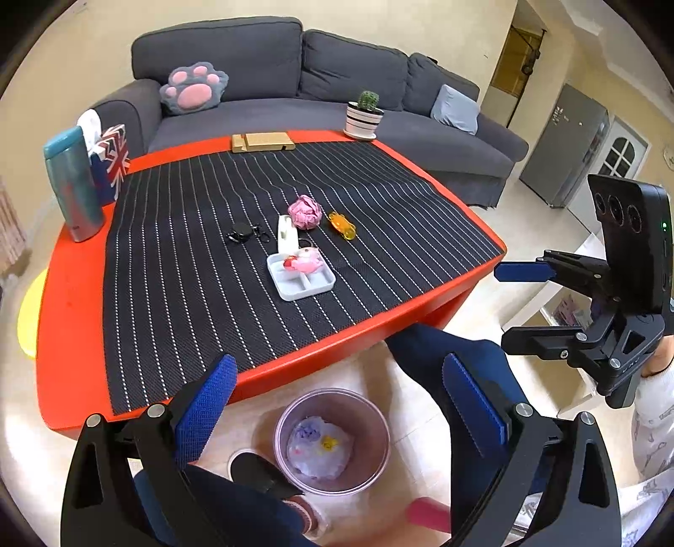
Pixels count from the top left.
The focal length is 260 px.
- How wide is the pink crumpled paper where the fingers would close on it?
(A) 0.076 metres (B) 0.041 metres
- B
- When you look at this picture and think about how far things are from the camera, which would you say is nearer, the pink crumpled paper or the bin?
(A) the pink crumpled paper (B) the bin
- A
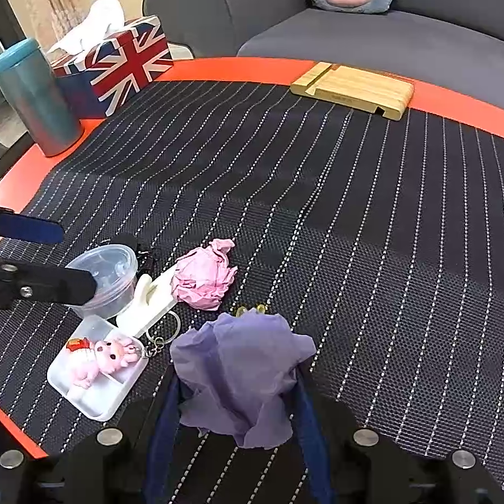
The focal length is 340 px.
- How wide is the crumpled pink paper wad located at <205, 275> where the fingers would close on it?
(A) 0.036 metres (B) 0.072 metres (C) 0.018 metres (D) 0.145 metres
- A
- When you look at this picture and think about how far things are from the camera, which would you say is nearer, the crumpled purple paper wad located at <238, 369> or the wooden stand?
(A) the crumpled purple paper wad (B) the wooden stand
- A
